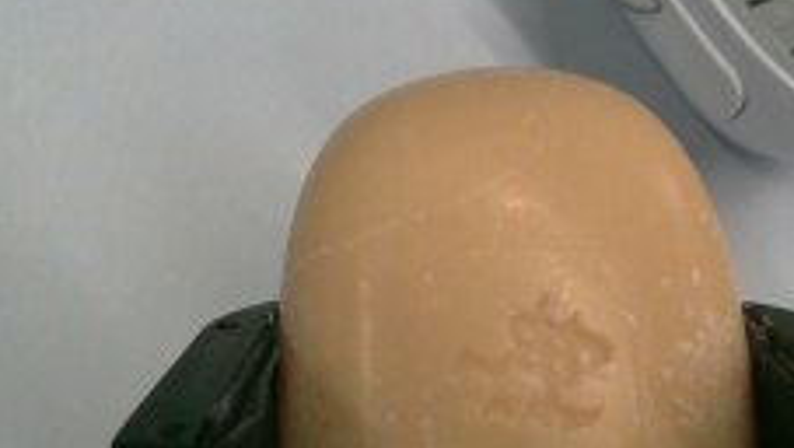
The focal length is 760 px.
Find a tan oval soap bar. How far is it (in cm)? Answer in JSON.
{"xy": [519, 446], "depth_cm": 7.1}
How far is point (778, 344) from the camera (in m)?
0.088
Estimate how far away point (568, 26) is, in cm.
22.5
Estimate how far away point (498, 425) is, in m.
0.071
